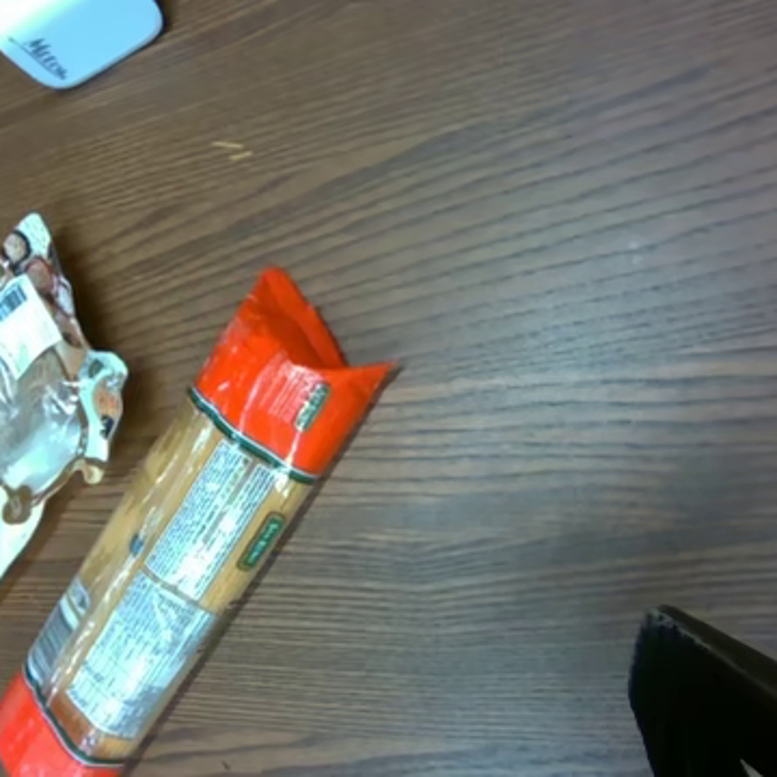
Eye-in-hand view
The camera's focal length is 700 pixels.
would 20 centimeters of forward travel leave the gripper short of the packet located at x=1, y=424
yes
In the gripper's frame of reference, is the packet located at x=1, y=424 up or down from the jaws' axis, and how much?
down by 11.5 centimeters
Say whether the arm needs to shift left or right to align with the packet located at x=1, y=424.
left
